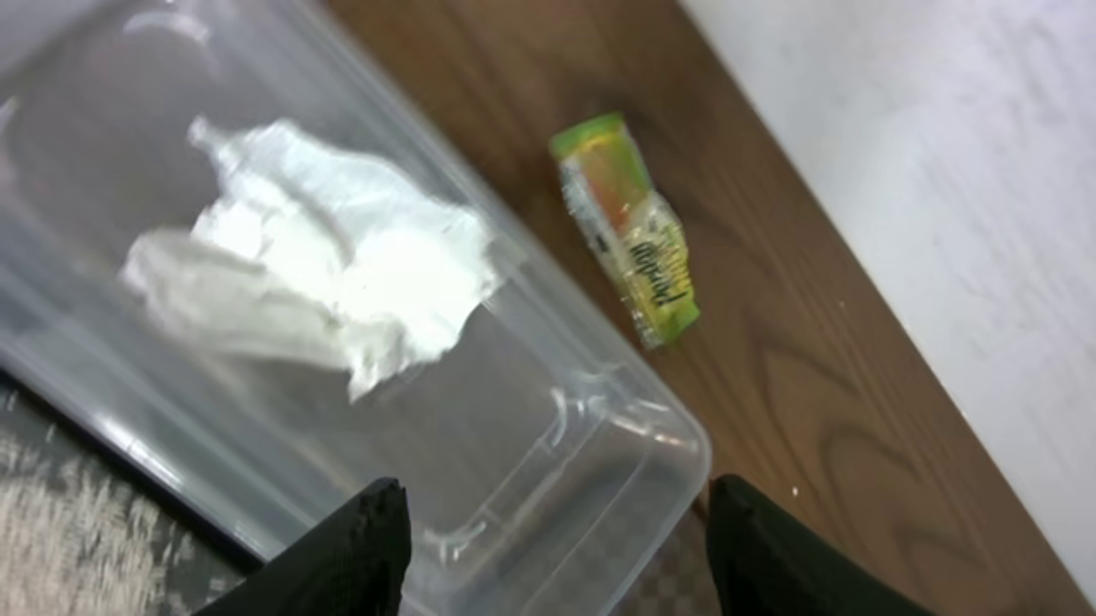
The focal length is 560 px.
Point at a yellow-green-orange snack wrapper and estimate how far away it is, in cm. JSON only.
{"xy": [622, 213], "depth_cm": 31.6}
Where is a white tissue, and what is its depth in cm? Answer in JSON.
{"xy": [329, 274], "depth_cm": 23.1}
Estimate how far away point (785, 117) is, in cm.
35.8
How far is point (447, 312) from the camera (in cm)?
23.2
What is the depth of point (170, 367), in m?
0.25
